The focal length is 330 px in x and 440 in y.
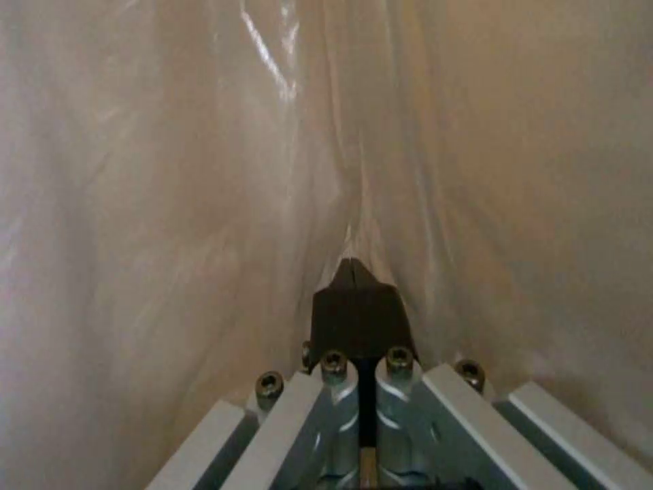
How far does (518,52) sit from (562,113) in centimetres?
3.9

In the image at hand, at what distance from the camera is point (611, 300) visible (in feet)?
0.527

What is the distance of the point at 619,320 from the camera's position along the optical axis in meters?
0.158

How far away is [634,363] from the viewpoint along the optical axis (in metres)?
0.155

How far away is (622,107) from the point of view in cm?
15.8

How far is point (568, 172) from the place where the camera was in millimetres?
175

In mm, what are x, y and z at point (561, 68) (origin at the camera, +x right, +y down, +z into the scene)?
(127, -73, 177)

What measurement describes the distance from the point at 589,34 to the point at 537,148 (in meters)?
0.047

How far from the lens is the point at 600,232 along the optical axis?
6.47 inches

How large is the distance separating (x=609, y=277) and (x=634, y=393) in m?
0.042

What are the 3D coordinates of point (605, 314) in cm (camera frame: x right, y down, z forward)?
(13.8, 2.5, 16.2)

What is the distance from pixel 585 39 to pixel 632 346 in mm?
118

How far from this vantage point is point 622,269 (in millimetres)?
158

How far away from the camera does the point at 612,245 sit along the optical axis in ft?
0.528

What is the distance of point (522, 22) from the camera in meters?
0.191

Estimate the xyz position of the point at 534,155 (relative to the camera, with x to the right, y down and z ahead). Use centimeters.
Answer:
(11.8, -3.9, 18.6)

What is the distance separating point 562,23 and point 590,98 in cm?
3.6
